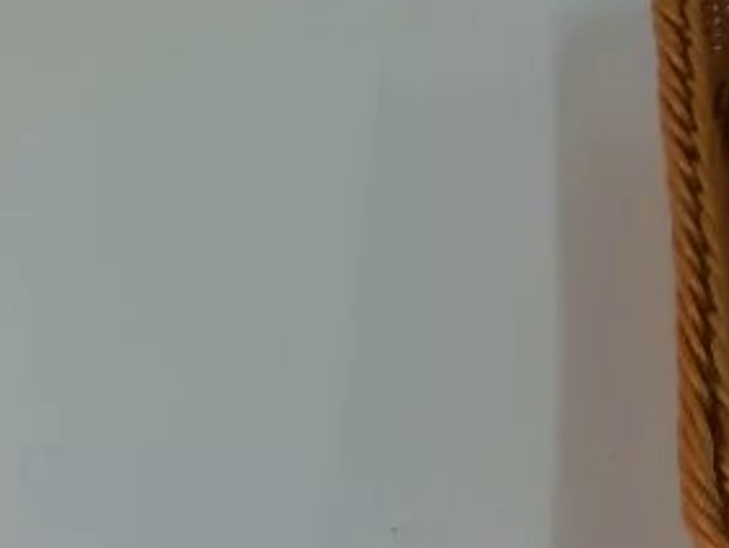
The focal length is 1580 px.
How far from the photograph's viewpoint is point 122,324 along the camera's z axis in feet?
1.68

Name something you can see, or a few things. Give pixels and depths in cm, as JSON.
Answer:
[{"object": "basket", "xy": [699, 295], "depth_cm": 45.1}]

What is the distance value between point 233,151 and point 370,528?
16.7 cm

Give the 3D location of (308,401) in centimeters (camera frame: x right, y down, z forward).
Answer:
(-1.7, 4.0, 49.5)

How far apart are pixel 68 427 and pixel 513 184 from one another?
0.18 m

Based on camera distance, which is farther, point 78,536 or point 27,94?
point 27,94

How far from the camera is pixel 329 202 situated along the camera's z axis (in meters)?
0.56

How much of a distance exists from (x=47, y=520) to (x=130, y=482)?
0.091 ft

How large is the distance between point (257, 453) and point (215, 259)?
0.271ft

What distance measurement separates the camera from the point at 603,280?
538 mm

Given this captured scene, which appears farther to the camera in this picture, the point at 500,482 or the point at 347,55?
the point at 347,55

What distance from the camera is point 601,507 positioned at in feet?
1.56

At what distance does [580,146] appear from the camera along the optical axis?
58.2 centimetres

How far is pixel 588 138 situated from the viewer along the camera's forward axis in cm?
58.4

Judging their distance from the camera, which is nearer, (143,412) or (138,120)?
(143,412)

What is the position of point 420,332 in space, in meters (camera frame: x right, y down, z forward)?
(0.018, 0.019, 0.517)

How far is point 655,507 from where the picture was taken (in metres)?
0.48

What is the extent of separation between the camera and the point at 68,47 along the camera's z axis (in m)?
0.61
